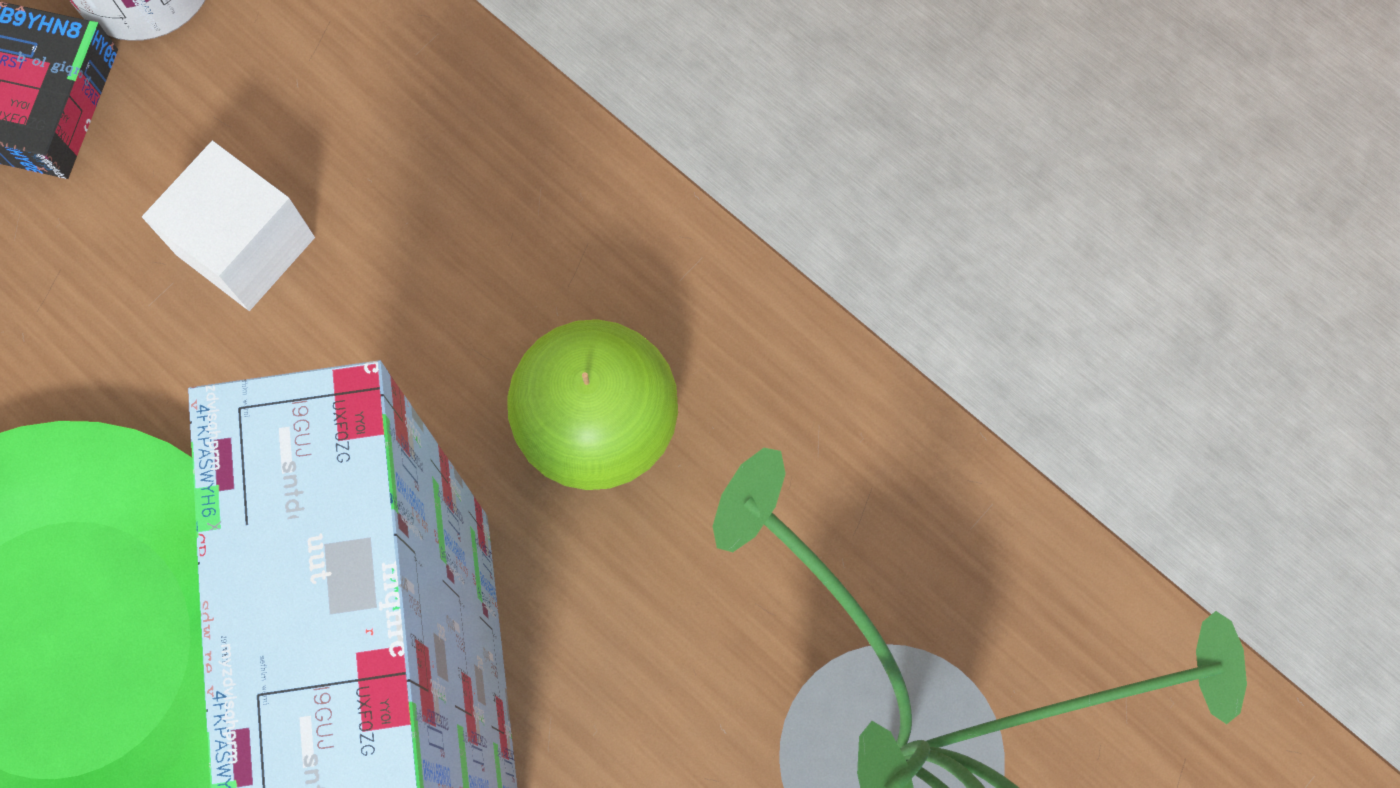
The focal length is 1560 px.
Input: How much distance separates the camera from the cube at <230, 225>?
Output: It's roughly 28.6 inches from the lens.
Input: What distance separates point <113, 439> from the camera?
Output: 28.7 inches or so.
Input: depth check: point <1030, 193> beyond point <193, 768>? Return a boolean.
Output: True
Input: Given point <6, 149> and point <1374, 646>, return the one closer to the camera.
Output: Point <6, 149> is nearer the lens.
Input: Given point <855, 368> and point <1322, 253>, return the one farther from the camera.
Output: I think point <1322, 253>.
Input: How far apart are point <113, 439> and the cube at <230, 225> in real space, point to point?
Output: approx 4.5 inches
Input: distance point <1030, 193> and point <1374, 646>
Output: About 21.3 inches apart.
